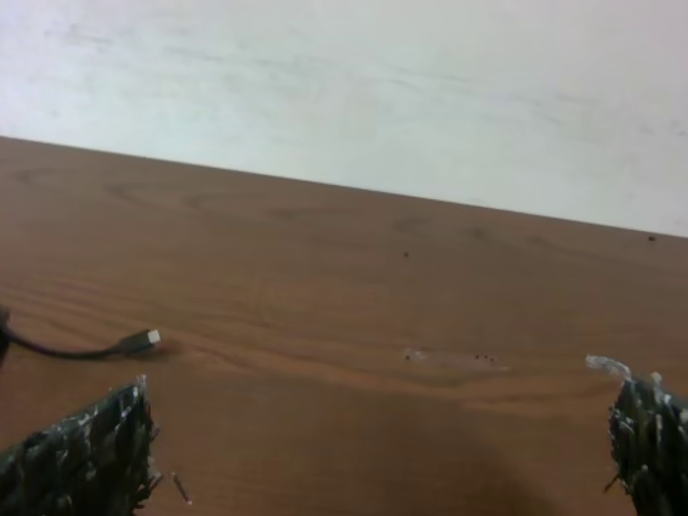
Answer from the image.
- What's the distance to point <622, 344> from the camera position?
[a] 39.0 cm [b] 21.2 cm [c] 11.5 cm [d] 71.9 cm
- a
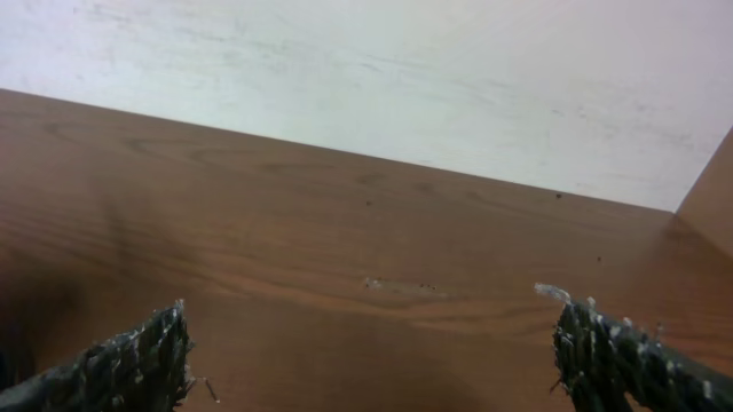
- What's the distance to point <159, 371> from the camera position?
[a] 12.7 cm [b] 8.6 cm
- b
